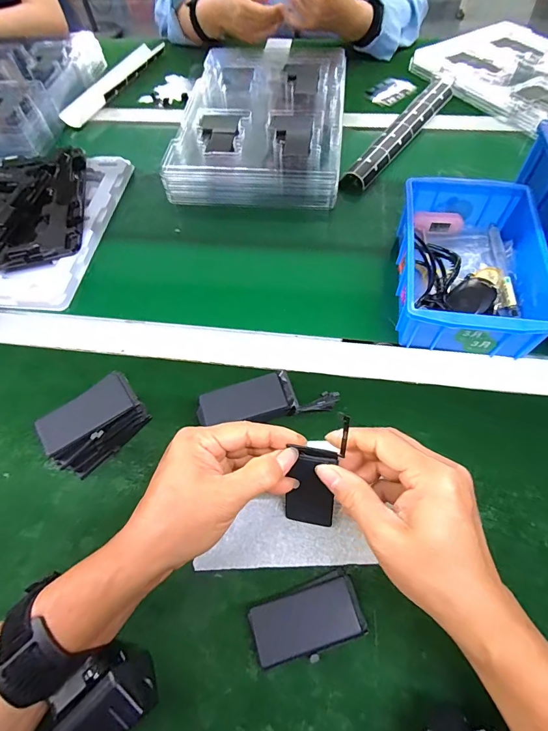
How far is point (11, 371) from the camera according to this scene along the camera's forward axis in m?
0.389

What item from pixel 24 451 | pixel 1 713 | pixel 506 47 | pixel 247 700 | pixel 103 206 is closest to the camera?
pixel 1 713

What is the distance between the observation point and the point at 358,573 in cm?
28.1

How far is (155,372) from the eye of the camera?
382 mm

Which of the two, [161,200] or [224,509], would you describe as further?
[161,200]

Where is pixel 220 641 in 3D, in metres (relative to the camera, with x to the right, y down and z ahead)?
(-0.038, 0.195, 0.262)

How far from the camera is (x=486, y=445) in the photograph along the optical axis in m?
0.325

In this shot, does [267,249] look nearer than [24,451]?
No

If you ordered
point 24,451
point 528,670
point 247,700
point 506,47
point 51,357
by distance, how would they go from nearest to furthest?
point 528,670
point 247,700
point 24,451
point 51,357
point 506,47

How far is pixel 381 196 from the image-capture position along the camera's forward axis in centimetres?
51.0

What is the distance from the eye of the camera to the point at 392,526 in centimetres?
20.8

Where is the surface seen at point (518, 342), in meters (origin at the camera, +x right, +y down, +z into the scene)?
(0.228, -0.022, 0.346)

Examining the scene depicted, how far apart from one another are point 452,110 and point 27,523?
2.639 feet

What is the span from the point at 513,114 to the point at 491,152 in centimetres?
9.3

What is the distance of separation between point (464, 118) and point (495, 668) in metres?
0.719

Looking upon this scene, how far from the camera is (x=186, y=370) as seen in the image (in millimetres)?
382

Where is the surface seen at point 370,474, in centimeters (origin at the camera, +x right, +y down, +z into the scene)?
(6.8, 7.7, 26.2)

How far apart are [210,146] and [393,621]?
0.571m

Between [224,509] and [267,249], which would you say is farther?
[267,249]

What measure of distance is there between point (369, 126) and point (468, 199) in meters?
0.264

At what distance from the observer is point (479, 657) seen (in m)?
0.192

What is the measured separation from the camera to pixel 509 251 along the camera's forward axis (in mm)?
409

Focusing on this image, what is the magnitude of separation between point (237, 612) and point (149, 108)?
78.0 cm
